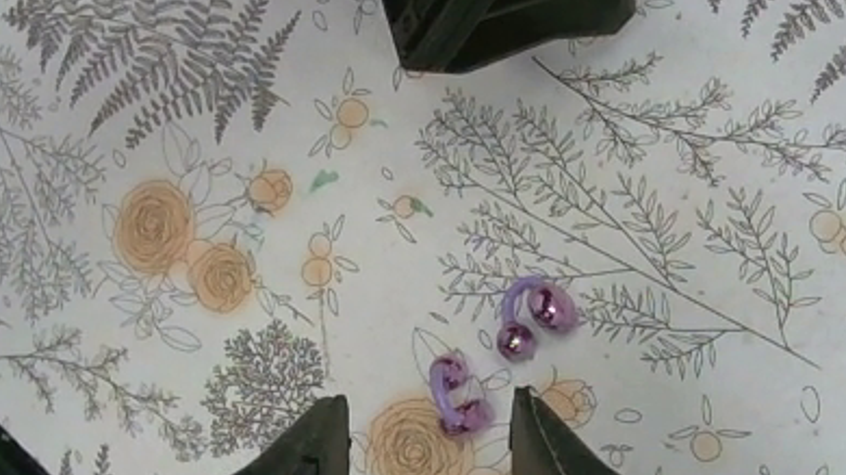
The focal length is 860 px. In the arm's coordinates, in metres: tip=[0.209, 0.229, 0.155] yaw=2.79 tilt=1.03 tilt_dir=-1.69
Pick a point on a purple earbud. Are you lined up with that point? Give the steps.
Purple earbud: pixel (549, 304)
Going straight down, the gripper lands at: (593, 409)
Gap right in the picture ≈ -0.011 m
Gap up in the picture ≈ 0.033 m
Picture right, in the arm's axes = (cos(yaw), sin(yaw)) = (cos(2.79), sin(2.79)) = (-0.939, 0.344)
Picture up, in the arm's axes = (-sin(yaw), cos(yaw)) = (-0.344, -0.939)
Move = gap right × picture right + gap up × picture up = -0.011 × (-0.939, 0.344) + 0.033 × (-0.344, -0.939) = (-0.001, -0.035) m
New position = tip + move = (0.209, 0.229) + (-0.001, -0.035) = (0.208, 0.194) m
Length of the move = √((-0.001)² + (-0.035)²) = 0.035 m
Lined up (within 0.02 m)? 0.035 ≥ 0.02, so no
